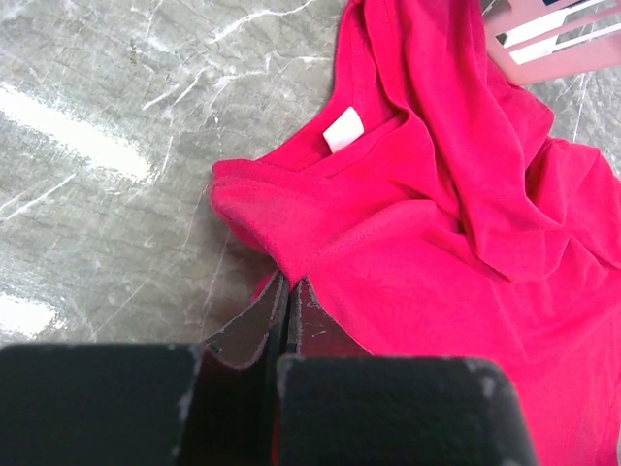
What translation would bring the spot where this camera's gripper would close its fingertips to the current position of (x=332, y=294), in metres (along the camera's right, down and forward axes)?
(0.021, 0.021, 0.098)

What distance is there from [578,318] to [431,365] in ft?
1.471

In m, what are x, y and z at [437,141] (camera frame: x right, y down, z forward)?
(0.091, -0.067, 0.268)

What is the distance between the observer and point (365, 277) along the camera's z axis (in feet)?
0.853

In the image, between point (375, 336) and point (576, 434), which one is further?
point (576, 434)

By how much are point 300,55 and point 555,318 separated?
13.55 inches

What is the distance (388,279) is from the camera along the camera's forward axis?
27.0 centimetres

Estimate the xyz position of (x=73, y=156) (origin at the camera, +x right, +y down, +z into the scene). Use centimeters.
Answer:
(-11.7, -3.9, 18.6)

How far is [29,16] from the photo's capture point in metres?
0.176

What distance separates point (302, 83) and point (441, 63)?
0.103m

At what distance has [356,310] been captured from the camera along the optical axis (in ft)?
0.857

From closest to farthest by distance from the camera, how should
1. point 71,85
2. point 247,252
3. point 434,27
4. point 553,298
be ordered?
point 71,85
point 247,252
point 434,27
point 553,298

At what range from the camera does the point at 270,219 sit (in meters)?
0.198

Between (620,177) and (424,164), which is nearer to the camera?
(424,164)

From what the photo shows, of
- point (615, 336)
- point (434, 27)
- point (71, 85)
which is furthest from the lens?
point (615, 336)

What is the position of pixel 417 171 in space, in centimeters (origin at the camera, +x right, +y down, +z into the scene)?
(7.6, -4.5, 26.5)

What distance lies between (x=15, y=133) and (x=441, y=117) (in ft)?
0.816

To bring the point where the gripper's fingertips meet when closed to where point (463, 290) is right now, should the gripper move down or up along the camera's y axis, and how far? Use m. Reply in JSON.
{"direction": "down", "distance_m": 0.027}

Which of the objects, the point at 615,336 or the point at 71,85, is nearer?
the point at 71,85

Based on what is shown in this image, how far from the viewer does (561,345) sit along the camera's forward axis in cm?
36.8

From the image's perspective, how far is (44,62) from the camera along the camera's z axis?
0.588 ft

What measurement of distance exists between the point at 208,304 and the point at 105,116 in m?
0.114

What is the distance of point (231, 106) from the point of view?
224 millimetres

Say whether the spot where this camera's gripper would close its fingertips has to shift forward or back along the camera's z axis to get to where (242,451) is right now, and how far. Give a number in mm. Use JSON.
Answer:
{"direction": "back", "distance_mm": 89}

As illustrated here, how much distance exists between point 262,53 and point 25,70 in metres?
0.123

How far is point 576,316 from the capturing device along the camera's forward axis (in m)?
0.385

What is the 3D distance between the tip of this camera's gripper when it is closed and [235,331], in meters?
0.063
